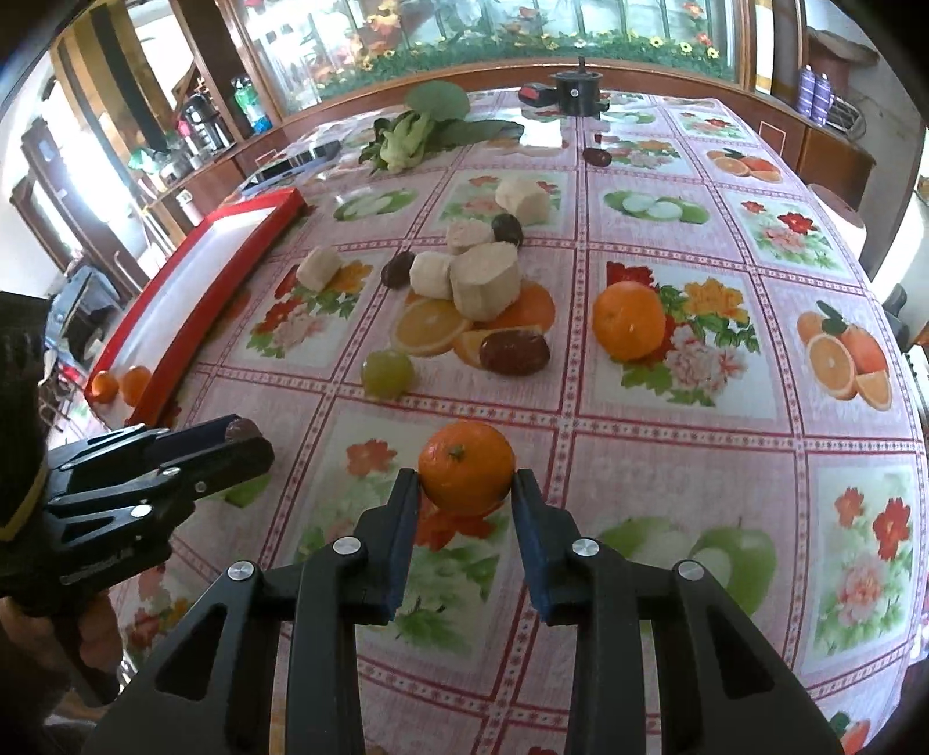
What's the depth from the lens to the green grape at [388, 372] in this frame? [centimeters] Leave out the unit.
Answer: 16.1
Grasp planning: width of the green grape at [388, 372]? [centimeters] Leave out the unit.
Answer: 2.6
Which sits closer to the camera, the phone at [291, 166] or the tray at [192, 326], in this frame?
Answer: tray
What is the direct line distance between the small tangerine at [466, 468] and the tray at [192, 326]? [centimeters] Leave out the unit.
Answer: 25.3
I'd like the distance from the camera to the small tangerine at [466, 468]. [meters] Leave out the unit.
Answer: 0.108
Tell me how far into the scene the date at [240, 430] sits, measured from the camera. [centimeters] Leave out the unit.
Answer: 14.6
